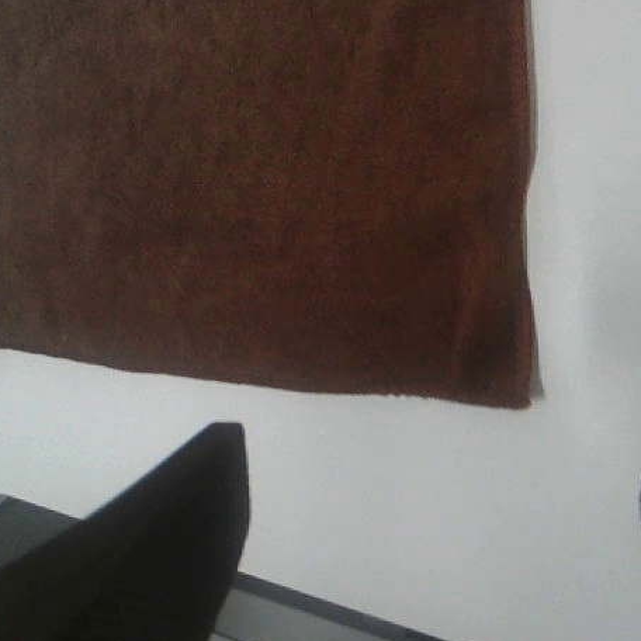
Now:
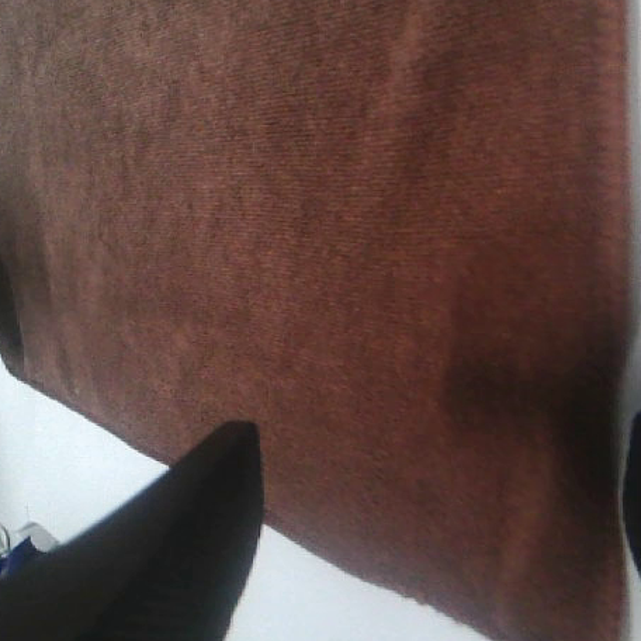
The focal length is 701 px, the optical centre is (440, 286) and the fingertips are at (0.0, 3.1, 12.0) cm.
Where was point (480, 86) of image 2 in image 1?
[434, 28]
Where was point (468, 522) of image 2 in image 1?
[430, 320]
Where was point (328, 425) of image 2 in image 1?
[320, 289]
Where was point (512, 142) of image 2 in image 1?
[456, 60]
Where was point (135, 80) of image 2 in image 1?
[148, 57]
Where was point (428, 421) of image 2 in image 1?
[400, 259]
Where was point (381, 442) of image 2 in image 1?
[364, 287]
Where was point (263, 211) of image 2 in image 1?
[266, 139]
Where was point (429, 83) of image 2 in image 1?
[400, 30]
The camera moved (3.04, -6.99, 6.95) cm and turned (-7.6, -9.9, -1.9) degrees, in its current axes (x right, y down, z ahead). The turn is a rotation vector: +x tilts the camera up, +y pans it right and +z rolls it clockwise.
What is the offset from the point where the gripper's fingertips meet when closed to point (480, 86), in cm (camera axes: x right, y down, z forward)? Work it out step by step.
Match in image 1: (434, 28)
Lens distortion: small
Corrected for the turn = (434, 28) rotated by (7.6, 9.9, 1.9) degrees = (571, -87)
Parallax in y = -87 - 86 = -173 px
Pixels from centre = -87 - 286 = -373 px
Depth = (focal length * move down - pixels from centre * move ahead) / parallax = (701 * (-6.99) - (-373) * 6.95) / (-173) = (-4899.99 - (-2592.35)) / (-173) = -2307.64 / (-173) = 13.3 cm
Right of the camera = (x - centre x) * depth / focal length = (480 - 440) * 13.3 / 701 = 0.8 cm
Down from the camera = (y - centre y) * depth / focal length = (86 - 286) * 13.3 / 701 = -3.8 cm
From the fingertips = (right, down, depth) - fingertips = (0.8, -3.8, 13.3) - (0.0, 3.1, 12.0) = (0.8, -6.9, 1.3) cm
Between the fingers? no
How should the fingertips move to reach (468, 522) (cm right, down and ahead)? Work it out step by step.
Match in image 1: (430, 320)
Lens distortion: small
Corrected for the turn = (430, 320) rotated by (7.6, 9.9, 1.9) degrees = (553, 228)
Parallax in y = 228 - 522 = -294 px
Pixels from centre = 228 - 286 = -58 px
Depth = (focal length * move down - pixels from centre * move ahead) / parallax = (701 * (-6.99) - (-58) * 6.95) / (-294) = (-4899.99 - (-403.1)) / (-294) = -4496.89 / (-294) = 15.3 cm
Right of the camera = (x - centre x) * depth / focal length = (468 - 440) * 15.3 / 701 = 0.6 cm
Down from the camera = (y - centre y) * depth / focal length = (522 - 286) * 15.3 / 701 = 5.2 cm
From the fingertips = (right, down, depth) - fingertips = (0.6, 5.2, 15.3) - (0.0, 3.1, 12.0) = (0.6, 2.1, 3.3) cm
Between the fingers? no
